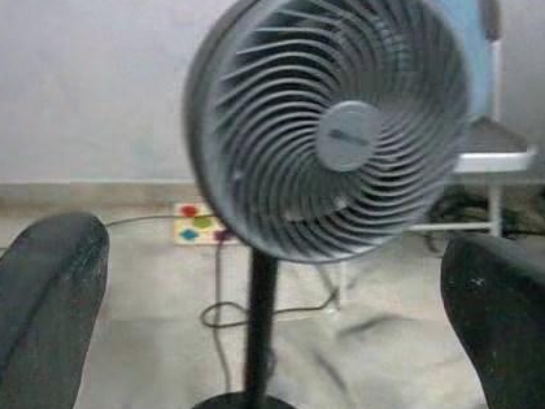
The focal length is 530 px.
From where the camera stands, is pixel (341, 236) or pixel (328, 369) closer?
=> Pixel (341, 236) is closer to the camera.
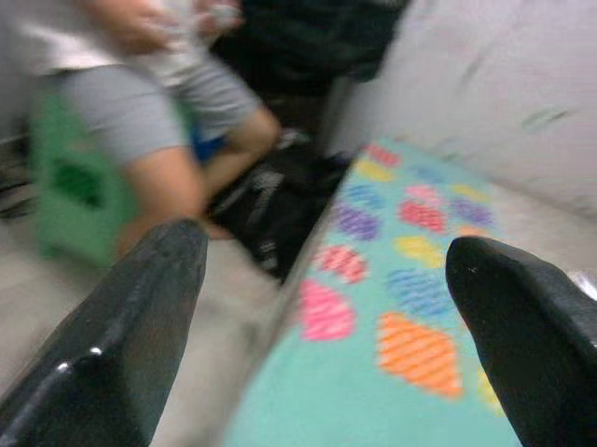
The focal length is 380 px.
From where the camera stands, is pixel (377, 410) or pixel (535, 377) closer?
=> Pixel (535, 377) is closer to the camera.
